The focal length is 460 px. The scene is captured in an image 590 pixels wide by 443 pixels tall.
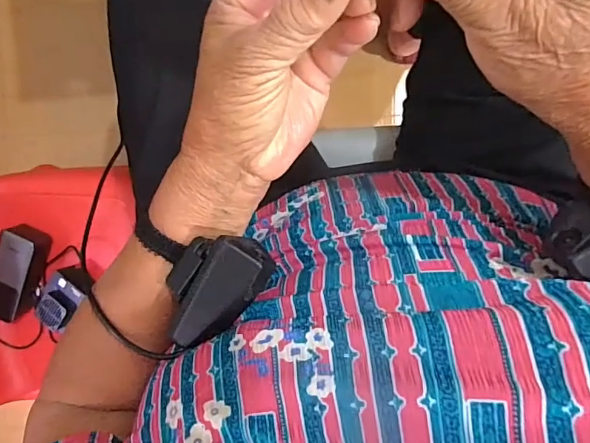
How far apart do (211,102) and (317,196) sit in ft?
0.484

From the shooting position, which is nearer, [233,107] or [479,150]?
[233,107]

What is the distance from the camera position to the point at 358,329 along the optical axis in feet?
0.734

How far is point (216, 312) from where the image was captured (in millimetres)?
244

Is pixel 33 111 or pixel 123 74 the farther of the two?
pixel 33 111

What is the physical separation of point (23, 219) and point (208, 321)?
0.604m

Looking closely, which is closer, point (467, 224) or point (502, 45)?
point (502, 45)

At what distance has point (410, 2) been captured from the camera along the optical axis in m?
0.216

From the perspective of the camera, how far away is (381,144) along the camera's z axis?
50.9 centimetres

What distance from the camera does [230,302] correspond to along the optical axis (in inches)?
9.47

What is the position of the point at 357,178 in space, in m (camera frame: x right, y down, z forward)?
(0.046, -0.034, 0.378)

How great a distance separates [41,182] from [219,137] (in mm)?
627

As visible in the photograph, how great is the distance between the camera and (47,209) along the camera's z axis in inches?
28.94

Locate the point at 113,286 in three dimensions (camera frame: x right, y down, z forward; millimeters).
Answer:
(-114, 40, 272)

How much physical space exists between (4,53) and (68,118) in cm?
17.5

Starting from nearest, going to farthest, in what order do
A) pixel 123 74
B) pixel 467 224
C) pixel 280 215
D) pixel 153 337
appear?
pixel 153 337 < pixel 467 224 < pixel 280 215 < pixel 123 74

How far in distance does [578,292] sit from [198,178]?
186 millimetres

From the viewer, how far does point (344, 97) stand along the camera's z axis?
0.861m

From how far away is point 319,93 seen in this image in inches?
10.27

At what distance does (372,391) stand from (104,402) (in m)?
0.175

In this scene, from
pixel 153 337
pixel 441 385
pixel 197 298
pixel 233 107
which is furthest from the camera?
pixel 153 337

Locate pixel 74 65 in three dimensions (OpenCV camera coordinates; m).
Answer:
(-0.479, -0.337, 0.940)

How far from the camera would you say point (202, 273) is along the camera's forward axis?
24.3 centimetres
